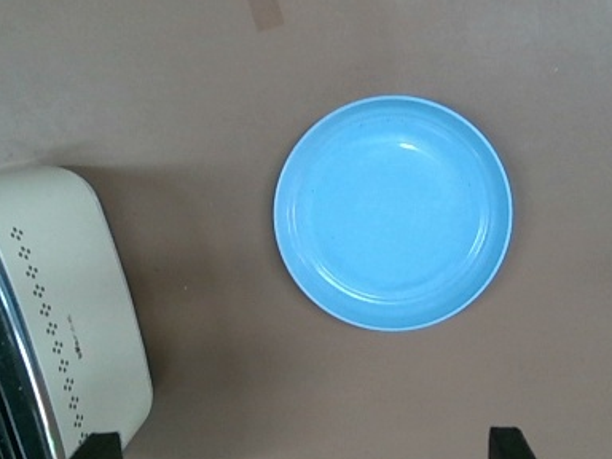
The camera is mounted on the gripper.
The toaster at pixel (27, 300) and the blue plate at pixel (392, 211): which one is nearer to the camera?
The toaster

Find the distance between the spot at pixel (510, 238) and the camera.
Approx. 53.0 centimetres

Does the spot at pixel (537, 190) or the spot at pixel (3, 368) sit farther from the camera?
The spot at pixel (537, 190)

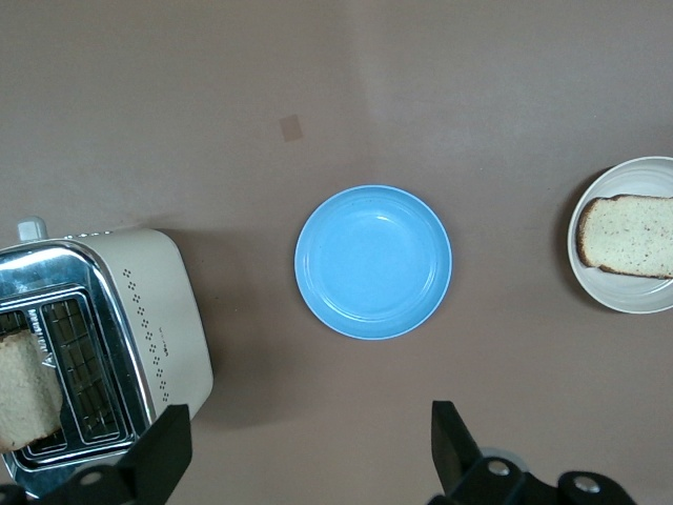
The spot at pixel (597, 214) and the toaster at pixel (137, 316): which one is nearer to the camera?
The toaster at pixel (137, 316)

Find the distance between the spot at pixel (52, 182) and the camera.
Approx. 53.5 centimetres

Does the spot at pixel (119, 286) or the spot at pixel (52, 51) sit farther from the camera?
The spot at pixel (52, 51)

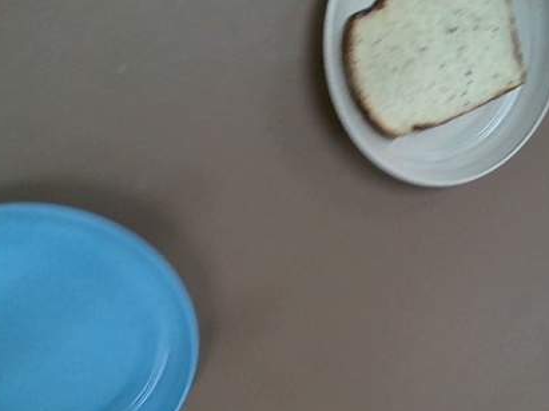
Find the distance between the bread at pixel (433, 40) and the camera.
Approx. 36.2 centimetres

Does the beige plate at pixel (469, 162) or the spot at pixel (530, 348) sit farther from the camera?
The spot at pixel (530, 348)

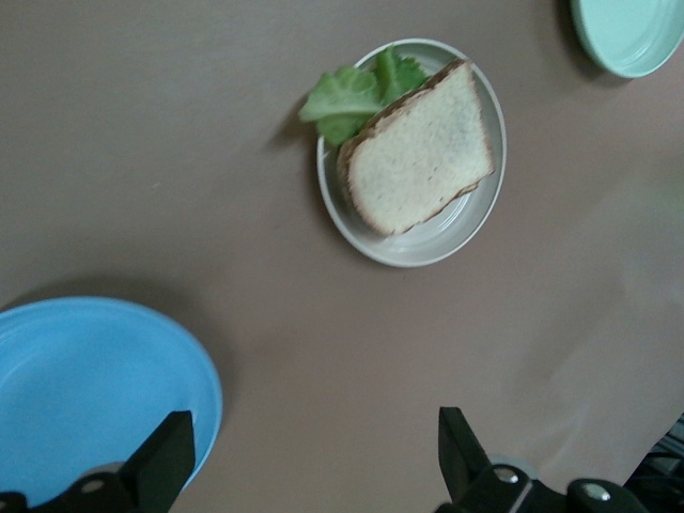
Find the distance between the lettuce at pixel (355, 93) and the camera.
Approx. 32.6 centimetres

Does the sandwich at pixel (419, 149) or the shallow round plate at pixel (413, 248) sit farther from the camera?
The shallow round plate

